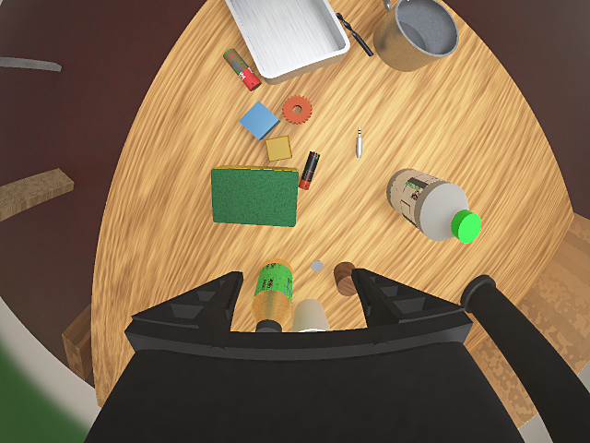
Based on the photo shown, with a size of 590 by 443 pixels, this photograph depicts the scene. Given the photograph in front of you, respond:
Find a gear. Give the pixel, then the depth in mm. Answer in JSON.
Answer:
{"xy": [294, 103], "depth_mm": 277}

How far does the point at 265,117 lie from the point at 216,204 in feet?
0.406

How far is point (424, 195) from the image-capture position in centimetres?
22.8

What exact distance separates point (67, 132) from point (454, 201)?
1.963 meters

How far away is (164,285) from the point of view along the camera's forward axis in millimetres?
390

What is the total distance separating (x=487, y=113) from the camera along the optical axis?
27.9 centimetres

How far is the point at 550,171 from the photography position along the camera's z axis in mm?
303

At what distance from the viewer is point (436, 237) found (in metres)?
0.229

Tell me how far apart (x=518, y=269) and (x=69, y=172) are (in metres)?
2.247

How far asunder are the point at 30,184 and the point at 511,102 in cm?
207.8

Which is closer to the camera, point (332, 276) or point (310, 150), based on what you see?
point (310, 150)

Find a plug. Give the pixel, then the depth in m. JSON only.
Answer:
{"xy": [359, 144], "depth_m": 0.299}

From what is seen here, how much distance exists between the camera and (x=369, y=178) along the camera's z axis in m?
0.323

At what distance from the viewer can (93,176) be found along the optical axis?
1140 millimetres

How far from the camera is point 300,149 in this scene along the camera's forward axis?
0.311 meters

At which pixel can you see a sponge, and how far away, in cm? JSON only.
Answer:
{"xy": [254, 195], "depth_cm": 29.2}

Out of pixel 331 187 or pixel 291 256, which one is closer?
pixel 331 187

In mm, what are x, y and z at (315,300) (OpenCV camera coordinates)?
(35, 133, 392)

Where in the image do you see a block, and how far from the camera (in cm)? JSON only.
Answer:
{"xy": [278, 149], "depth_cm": 28.3}

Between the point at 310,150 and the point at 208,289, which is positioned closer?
the point at 208,289

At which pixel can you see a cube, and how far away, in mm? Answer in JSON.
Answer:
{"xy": [259, 121], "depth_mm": 266}

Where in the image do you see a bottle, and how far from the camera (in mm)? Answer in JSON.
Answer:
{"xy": [273, 296], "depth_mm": 277}

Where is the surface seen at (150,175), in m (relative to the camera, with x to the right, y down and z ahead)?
(-0.222, -0.070, 0.321)
